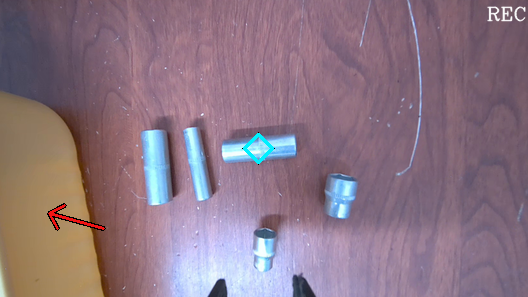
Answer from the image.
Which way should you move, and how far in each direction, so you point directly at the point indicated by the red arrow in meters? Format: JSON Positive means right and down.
{"right_m": -0.134, "down_m": -0.006}
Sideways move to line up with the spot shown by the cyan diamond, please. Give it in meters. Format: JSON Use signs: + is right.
{"right_m": -0.006}
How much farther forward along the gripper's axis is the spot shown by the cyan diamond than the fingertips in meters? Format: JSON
{"answer_m": 0.064}
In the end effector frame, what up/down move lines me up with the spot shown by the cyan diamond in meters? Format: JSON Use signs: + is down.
{"down_m": -0.039}
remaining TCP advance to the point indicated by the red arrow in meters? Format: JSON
{"answer_m": 0.044}
